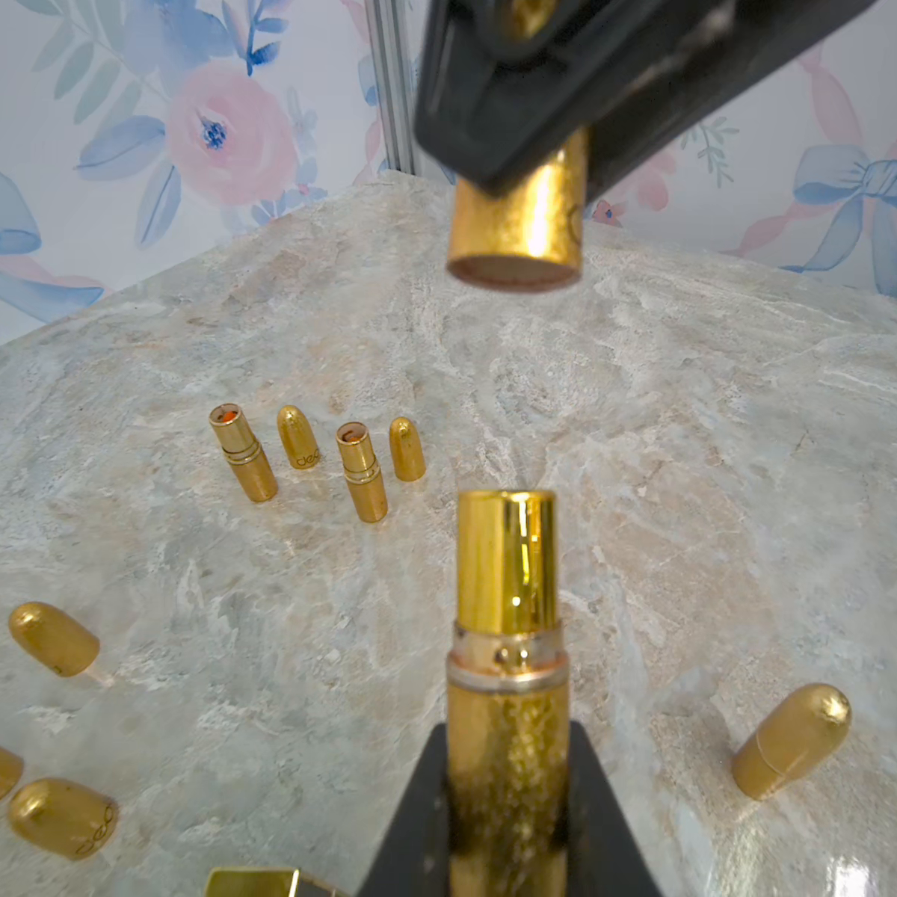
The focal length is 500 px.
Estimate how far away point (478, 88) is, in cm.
6.4
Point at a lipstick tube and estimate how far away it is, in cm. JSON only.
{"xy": [506, 613], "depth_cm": 7.1}
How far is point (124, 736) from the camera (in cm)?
22.0
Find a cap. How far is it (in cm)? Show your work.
Position in the image: (514, 221)
Edge pixels: (455, 207), (583, 212)
Apparent span = sqrt((583 - 455)^2 + (212 - 207)^2) = 128 px
Physical span: about 1.8 cm
Distance from the camera = focal length * physical span / apparent span = 500 * 1.8 / 128 = 7.0 cm
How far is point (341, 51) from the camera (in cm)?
59.8
